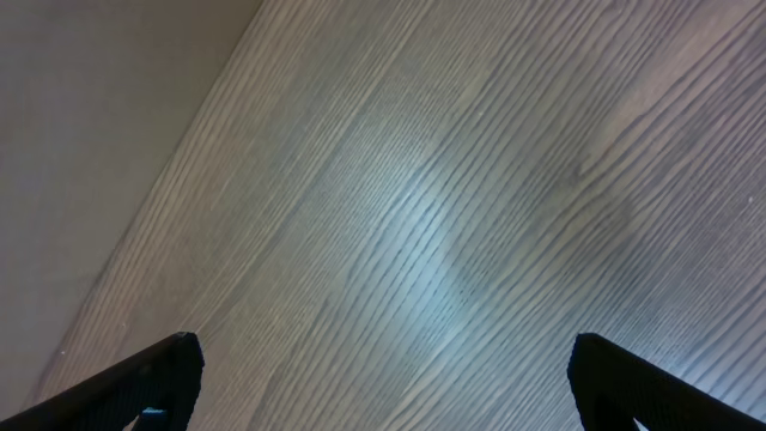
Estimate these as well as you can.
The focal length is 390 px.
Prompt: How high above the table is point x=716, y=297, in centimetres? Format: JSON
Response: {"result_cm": 0.0}

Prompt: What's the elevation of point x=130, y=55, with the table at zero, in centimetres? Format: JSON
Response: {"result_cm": 10.2}

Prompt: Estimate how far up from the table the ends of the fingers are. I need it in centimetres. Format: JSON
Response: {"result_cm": 28.8}

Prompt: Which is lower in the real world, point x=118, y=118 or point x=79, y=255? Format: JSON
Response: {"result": "point x=79, y=255"}

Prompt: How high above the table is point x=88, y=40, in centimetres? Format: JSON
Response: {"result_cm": 13.8}

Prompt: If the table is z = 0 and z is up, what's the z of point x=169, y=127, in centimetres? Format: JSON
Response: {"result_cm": 2.2}

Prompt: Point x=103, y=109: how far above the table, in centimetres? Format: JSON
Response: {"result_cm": 10.0}

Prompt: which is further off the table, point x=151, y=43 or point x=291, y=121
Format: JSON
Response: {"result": "point x=151, y=43"}

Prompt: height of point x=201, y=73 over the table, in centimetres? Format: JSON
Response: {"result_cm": 2.0}

